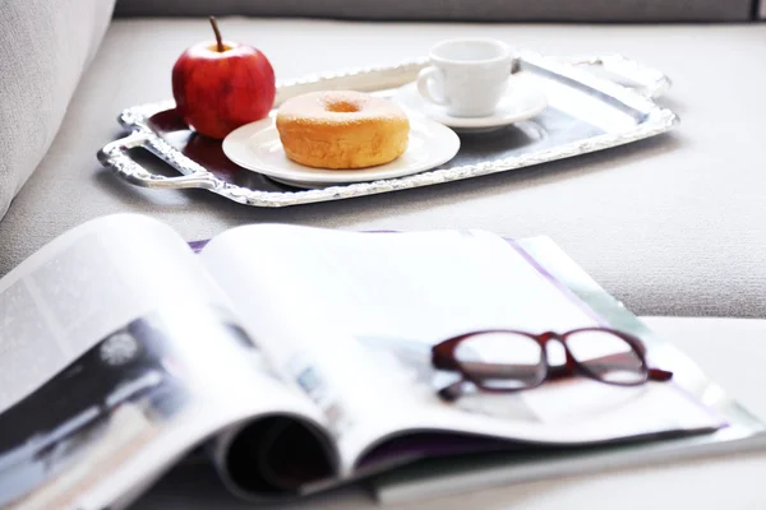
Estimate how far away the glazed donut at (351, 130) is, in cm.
125.9
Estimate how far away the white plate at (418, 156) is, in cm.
128.7
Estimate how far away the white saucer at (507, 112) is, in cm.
137.8
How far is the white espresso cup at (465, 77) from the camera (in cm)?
135.3
